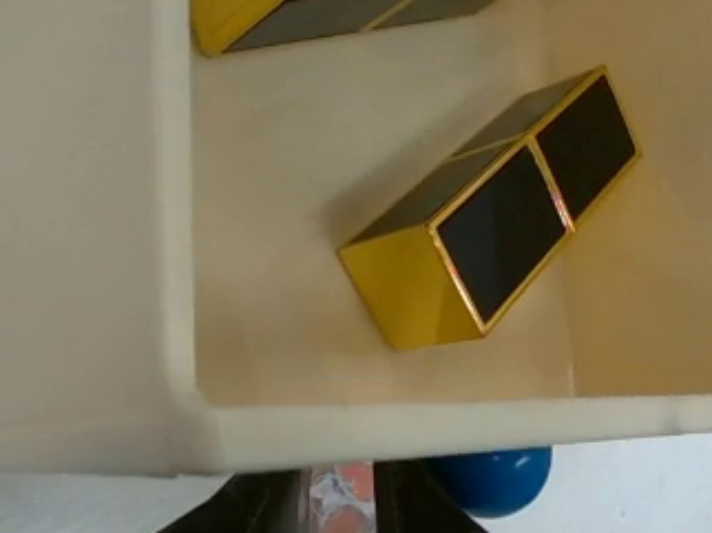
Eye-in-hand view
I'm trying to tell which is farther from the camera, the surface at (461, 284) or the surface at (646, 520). the surface at (646, 520)
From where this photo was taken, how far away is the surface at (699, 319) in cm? 19.2 cm
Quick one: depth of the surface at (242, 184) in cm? 15.6 cm
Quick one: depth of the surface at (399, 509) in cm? 10.1 cm
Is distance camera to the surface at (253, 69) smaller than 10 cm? no
